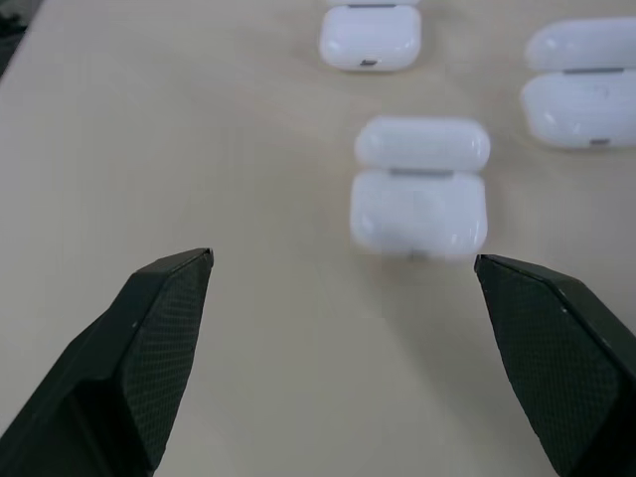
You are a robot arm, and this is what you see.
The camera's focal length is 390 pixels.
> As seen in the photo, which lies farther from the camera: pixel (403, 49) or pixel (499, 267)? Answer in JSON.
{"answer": "pixel (403, 49)"}
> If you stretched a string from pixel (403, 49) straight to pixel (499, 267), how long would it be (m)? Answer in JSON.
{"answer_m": 0.13}
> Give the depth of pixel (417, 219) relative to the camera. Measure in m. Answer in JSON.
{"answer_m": 0.15}
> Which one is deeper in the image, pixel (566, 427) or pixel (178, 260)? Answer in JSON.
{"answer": "pixel (178, 260)"}
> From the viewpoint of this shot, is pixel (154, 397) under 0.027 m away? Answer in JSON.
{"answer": false}
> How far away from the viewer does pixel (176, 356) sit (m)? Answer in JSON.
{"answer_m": 0.07}
